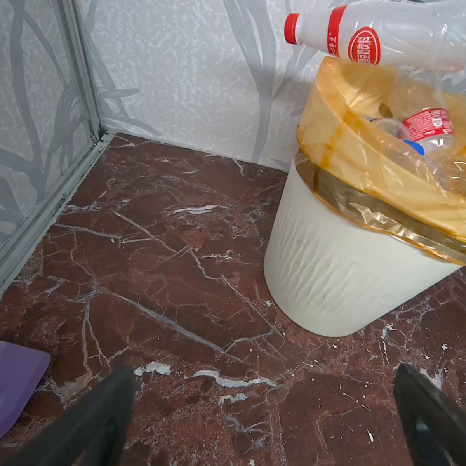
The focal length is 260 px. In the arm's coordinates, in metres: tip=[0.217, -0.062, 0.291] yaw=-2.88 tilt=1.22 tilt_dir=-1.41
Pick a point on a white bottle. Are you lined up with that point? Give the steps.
White bottle: at (379, 33)
Going straight down, the gripper lands at: (199, 450)
Gap right in the image ~ 0.092 m
Gap up in the image ~ 0.256 m
Image right, in the arm's axes = (cos(yaw), sin(yaw)) = (cos(-2.88), sin(-2.88)) = (-0.966, -0.259)
Image up, in the arm's axes = (-sin(yaw), cos(yaw)) = (0.259, -0.966)
Move = gap right * image right + gap up * image up = 0.092 * (-0.966, -0.259) + 0.256 * (0.259, -0.966) = (-0.023, -0.271) m
New position = tip + move = (0.217, -0.062) + (-0.023, -0.271) = (0.194, -0.333) m
Length of the move = sqrt((-0.023)**2 + (-0.271)**2) = 0.272 m
Lined up (within 0.02 m)? 0.272 >= 0.02, so no
